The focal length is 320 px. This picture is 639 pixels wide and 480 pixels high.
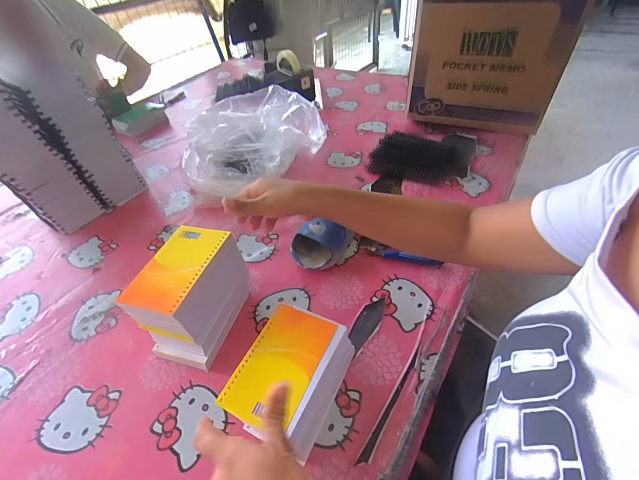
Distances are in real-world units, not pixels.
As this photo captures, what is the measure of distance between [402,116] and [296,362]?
75.4 cm

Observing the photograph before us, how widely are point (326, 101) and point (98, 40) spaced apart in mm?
876

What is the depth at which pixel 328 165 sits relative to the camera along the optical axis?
72.9cm

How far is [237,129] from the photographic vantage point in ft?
2.143

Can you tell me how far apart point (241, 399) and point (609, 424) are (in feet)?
0.941

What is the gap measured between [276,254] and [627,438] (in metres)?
0.460

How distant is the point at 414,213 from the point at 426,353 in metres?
0.174

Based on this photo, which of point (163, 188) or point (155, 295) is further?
point (163, 188)

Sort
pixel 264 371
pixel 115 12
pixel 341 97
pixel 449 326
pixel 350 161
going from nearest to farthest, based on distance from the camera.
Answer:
pixel 264 371, pixel 449 326, pixel 350 161, pixel 341 97, pixel 115 12

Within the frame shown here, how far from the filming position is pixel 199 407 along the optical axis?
0.380 m

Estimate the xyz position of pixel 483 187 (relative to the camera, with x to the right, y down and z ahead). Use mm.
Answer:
(317, -101, 615)

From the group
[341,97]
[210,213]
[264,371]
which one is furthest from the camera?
[341,97]

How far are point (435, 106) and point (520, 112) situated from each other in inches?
7.12

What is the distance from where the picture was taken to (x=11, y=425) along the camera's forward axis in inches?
15.17

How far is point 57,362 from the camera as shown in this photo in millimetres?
438

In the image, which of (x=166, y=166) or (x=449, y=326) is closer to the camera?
(x=449, y=326)

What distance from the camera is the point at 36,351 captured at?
45.3 cm

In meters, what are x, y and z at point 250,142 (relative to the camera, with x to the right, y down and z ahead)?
(-0.143, -0.202, 0.661)

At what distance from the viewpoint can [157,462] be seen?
34.3 cm

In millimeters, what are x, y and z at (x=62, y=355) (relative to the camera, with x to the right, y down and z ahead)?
(-359, 161, 446)

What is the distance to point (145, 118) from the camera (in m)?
0.979

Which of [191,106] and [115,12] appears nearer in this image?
[191,106]

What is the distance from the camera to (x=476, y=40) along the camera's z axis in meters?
0.641
